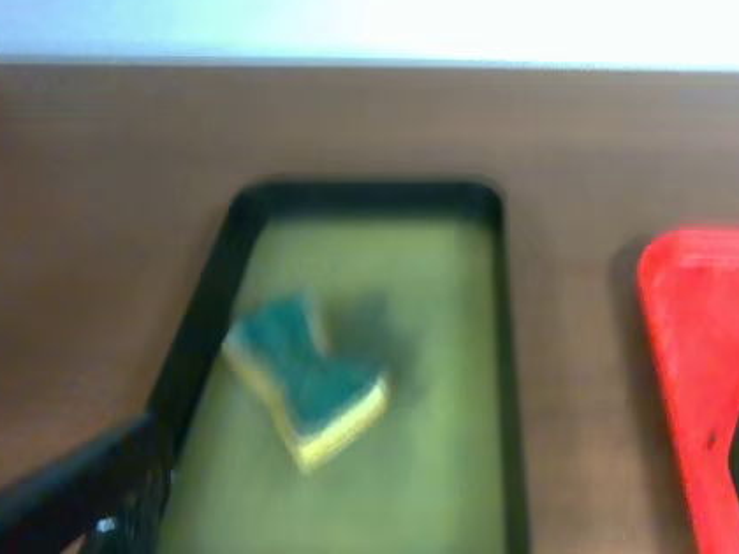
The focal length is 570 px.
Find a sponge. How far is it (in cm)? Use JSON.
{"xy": [322, 393], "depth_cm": 29.5}
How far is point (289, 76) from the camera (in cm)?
59.0
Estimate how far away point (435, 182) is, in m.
0.411
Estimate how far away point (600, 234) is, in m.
0.420
